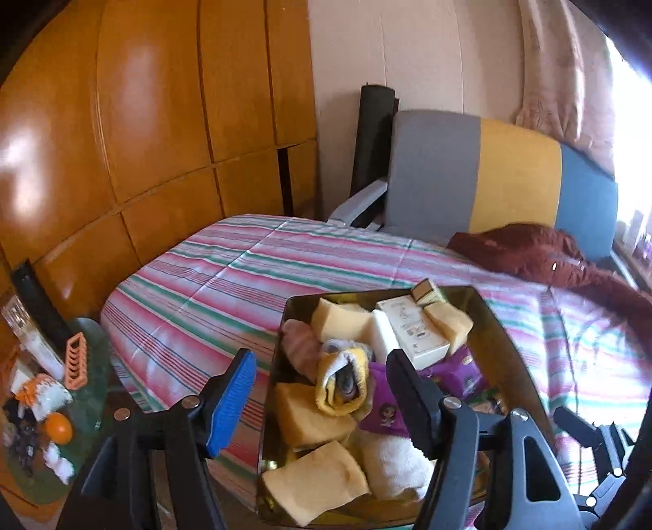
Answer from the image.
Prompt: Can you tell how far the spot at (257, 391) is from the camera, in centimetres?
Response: Looks like 27.3 cm.

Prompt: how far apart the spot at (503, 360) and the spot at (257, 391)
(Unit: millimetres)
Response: Best guess: 304 mm.

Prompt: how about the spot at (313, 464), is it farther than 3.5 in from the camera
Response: Yep

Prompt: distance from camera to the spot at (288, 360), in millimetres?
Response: Estimated at 275 mm.

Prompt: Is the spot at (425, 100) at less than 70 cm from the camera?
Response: Nope

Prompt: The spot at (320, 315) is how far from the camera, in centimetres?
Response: I'd estimate 27.9 cm.

